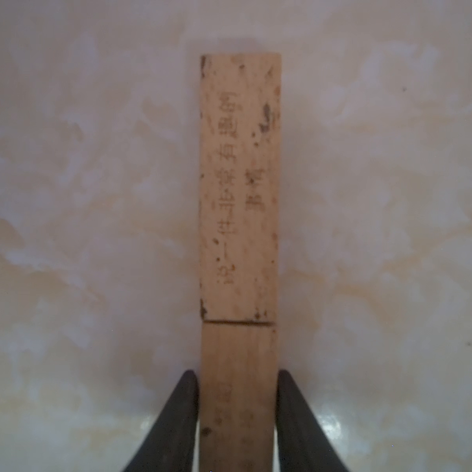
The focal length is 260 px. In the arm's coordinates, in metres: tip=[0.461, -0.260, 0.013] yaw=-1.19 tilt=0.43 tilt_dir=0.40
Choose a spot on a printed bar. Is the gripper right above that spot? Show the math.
Printed bar: pixel (240, 184)
Going straight down, the gripper lands at: (236, 383)
Gap right in the image ~ 0.001 m
Gap up in the image ~ 0.064 m
Image right, in the arm's axes = (cos(yaw), sin(yaw)) = (cos(-1.19), sin(-1.19)) = (0.372, -0.928)
Image up, in the arm's axes = (-sin(yaw), cos(yaw)) = (0.928, 0.372)
Move = gap right * image right + gap up * image up = 0.001 * (0.372, -0.928) + 0.064 * (0.928, 0.372) = (0.060, 0.023) m
New position = tip + move = (0.461, -0.260) + (0.060, 0.023) = (0.521, -0.237) m
Distance to move = sqrt(0.060**2 + 0.023**2) = 0.064 m
Lined up (within 0.02 m)? 0.064 >= 0.02, so no
